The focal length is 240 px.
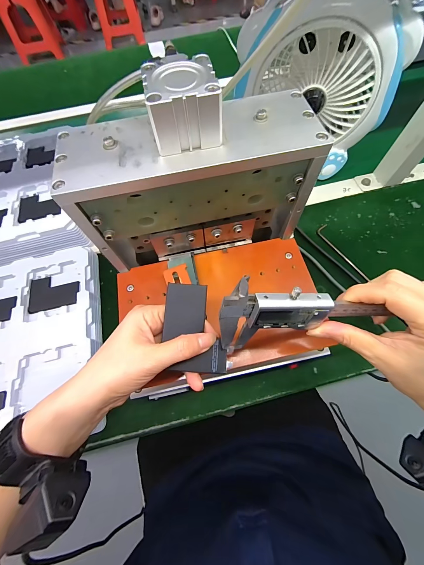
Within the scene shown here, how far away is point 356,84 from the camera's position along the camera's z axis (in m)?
0.346

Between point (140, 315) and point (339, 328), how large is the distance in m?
0.165

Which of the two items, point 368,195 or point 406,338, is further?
point 368,195

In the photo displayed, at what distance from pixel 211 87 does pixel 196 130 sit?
2.9 centimetres

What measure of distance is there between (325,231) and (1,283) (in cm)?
56.0

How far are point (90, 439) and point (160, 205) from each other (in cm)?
31.8

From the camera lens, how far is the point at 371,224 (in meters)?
0.445

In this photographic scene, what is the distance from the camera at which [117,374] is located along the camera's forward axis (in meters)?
0.190

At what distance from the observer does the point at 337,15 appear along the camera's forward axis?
1.020ft

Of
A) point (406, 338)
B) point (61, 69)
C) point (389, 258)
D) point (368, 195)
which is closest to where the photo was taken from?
point (406, 338)

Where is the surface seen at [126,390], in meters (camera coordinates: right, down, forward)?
(-0.067, 0.085, 0.196)

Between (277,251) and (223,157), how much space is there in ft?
0.487

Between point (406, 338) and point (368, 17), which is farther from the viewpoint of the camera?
point (368, 17)

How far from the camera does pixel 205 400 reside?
0.344 meters

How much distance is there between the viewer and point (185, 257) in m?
0.294

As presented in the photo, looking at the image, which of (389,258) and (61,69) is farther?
(61,69)

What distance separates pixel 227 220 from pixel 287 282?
102 millimetres

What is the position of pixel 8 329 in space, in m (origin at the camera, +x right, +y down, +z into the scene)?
(-0.298, 0.067, 0.356)

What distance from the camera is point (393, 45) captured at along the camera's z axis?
1.024 feet

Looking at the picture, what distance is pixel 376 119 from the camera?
1.287ft

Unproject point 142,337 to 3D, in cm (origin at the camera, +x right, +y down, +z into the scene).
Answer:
(-6.0, 4.7, 21.1)

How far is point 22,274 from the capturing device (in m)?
0.388

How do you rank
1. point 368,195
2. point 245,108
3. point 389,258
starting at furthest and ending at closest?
point 368,195 > point 389,258 > point 245,108
